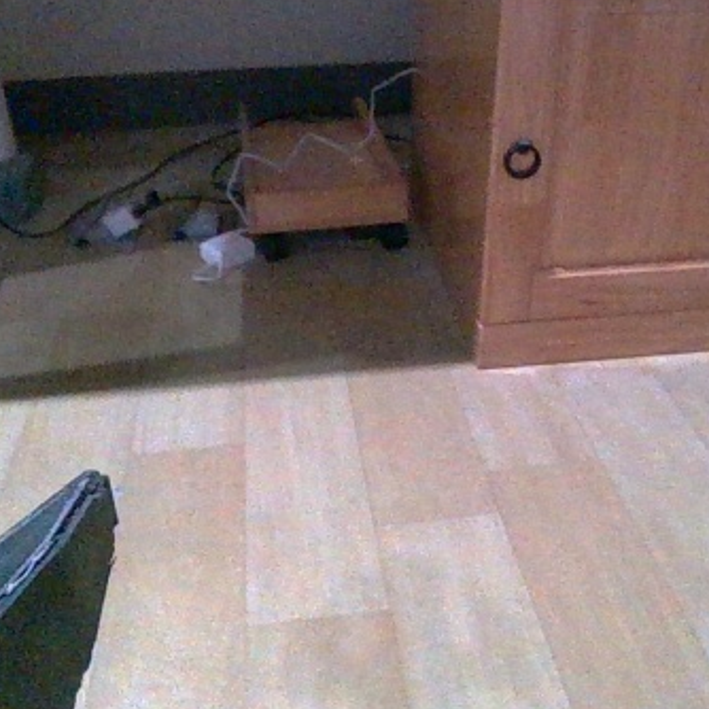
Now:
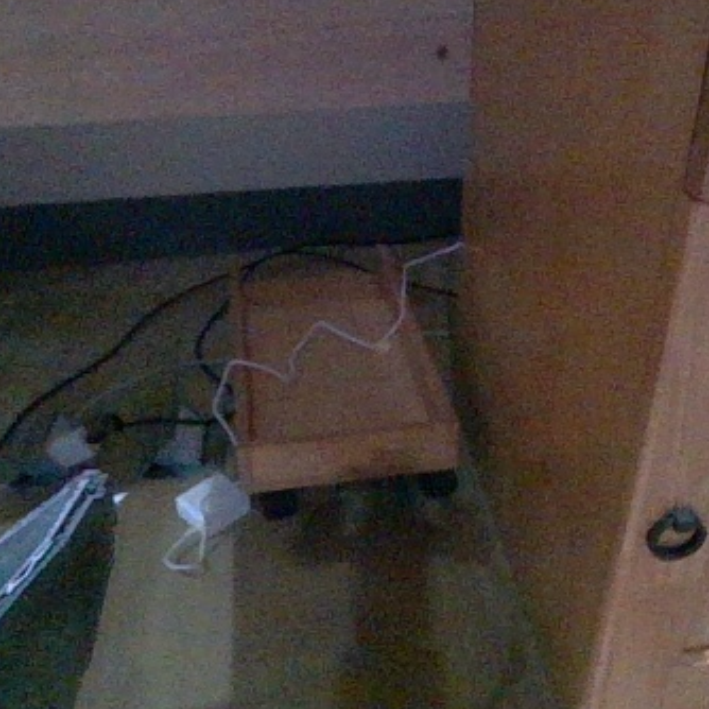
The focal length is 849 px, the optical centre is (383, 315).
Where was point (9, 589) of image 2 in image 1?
on the gripper
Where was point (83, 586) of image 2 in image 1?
on the gripper
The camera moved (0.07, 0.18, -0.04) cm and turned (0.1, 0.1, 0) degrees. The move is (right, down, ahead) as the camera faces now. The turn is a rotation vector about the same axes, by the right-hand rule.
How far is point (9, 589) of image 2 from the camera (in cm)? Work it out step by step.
Same point in image 1: it moves with the camera, so can't triangulate
Depth by eye ≈ 7.7 cm
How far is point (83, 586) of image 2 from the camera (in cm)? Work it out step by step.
Same point in image 1: it moves with the camera, so can't triangulate
Depth by eye ≈ 9.1 cm
